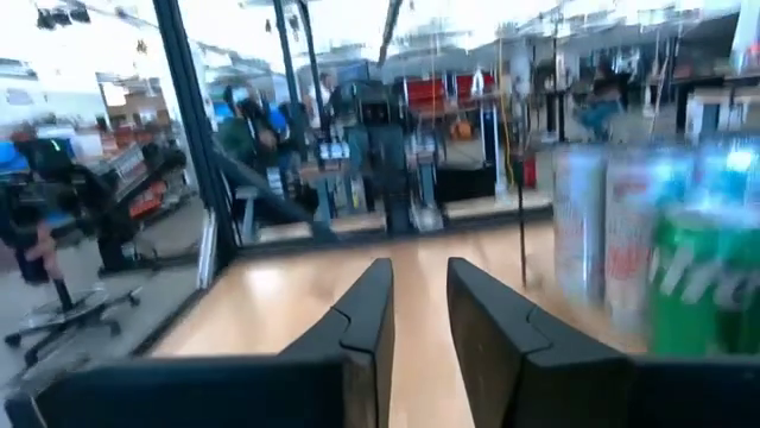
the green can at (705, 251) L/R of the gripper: Right
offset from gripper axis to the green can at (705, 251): Right 0.193 m, down 0.050 m
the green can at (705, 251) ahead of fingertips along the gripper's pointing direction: 0.119 m
